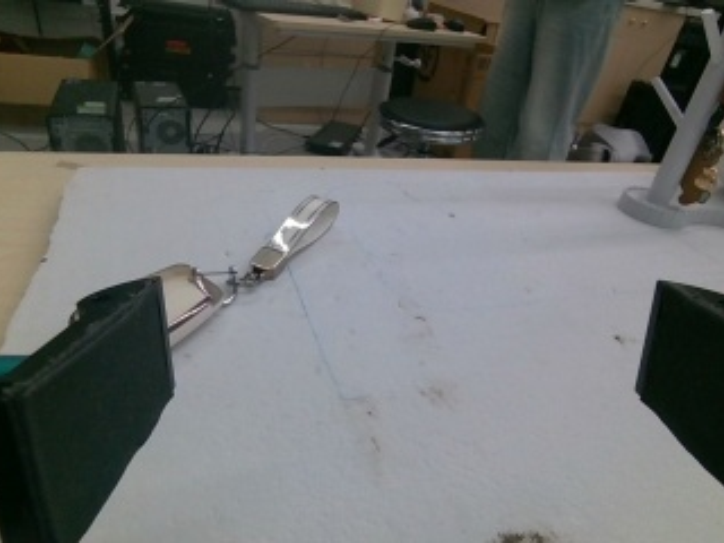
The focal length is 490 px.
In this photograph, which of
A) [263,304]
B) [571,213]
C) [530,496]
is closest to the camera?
[530,496]

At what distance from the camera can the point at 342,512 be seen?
16.5cm

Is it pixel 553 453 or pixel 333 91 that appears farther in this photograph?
pixel 333 91

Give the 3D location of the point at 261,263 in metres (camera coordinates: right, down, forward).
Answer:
(-0.056, -0.004, 0.272)

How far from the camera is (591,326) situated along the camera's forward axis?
283 millimetres

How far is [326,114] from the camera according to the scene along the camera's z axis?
8.114ft

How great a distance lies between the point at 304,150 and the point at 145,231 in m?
1.99

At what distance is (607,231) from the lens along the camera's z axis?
405mm

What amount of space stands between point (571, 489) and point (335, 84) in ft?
8.03

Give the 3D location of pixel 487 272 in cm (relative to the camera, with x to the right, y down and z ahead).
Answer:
(8.1, 0.1, 31.9)

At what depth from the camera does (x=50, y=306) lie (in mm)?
229

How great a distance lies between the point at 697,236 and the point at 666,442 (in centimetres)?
28.6

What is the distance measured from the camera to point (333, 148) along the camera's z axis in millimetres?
2200

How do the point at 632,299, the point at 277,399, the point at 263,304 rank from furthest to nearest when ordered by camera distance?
1. the point at 632,299
2. the point at 263,304
3. the point at 277,399

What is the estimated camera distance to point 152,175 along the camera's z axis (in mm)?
369

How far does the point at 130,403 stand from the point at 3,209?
345 millimetres

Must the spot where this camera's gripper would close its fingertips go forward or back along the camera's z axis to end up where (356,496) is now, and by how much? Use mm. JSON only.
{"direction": "forward", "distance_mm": 58}

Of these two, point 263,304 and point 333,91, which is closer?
point 263,304

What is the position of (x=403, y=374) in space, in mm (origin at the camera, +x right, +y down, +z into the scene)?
(19, 47, 227)

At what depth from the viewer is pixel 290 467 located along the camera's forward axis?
6.96 inches

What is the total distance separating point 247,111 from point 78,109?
594 mm

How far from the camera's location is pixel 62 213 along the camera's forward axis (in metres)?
0.30

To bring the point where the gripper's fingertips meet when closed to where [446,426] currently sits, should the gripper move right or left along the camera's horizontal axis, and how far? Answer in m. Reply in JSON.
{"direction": "right", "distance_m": 0.026}

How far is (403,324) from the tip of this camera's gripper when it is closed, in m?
0.15

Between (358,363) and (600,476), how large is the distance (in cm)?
10.9

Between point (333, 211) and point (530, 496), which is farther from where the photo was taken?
point (333, 211)

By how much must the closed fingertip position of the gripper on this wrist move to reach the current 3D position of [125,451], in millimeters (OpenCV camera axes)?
(-44, 21, -41)
